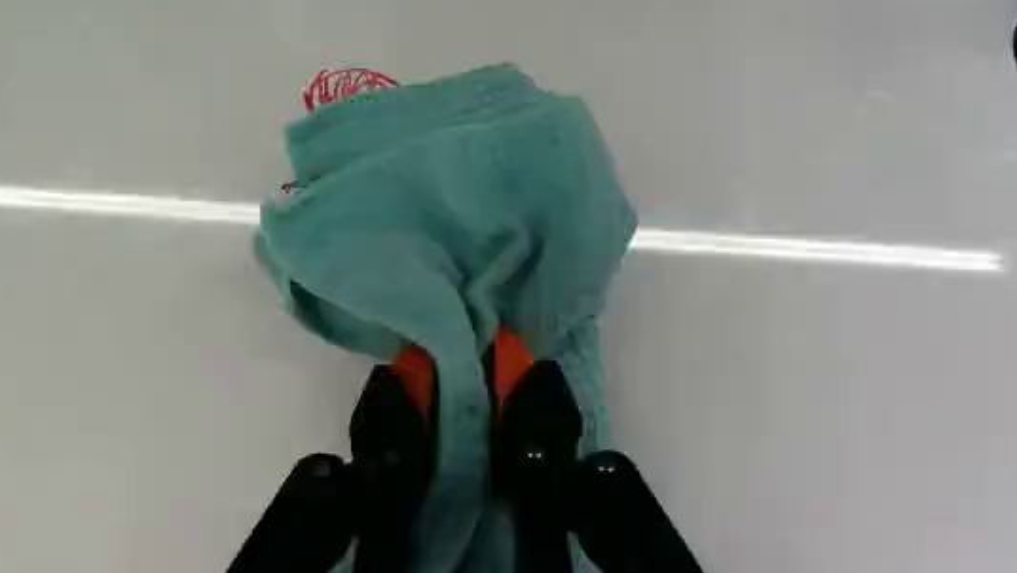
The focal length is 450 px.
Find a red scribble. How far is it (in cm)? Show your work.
Location: (338, 78)
Opposite edges: (303, 94), (378, 72)
Size in pixels = √((378 - 303)² + (94 - 72)²) = 78 px
Physical size ≈ 4.4 cm
Depth = focal length × physical size / size in pixels = 450 × 4.4 / 78 = 25.4 cm
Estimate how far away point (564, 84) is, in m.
0.254
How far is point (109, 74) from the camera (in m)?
0.257
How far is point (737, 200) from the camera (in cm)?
23.5
